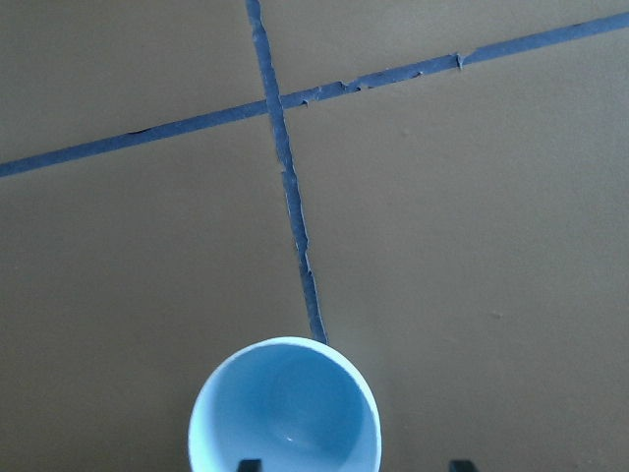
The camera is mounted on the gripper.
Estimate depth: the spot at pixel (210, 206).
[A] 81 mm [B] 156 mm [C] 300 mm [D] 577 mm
[C]
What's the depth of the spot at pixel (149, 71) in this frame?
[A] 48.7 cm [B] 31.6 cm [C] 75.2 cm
[B]
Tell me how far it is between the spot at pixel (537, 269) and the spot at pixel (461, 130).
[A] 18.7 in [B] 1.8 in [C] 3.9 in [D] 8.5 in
[C]
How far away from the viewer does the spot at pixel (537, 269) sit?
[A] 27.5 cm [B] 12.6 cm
[A]
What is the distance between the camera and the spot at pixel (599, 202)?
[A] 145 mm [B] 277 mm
[B]
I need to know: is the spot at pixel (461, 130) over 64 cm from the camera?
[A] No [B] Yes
[A]
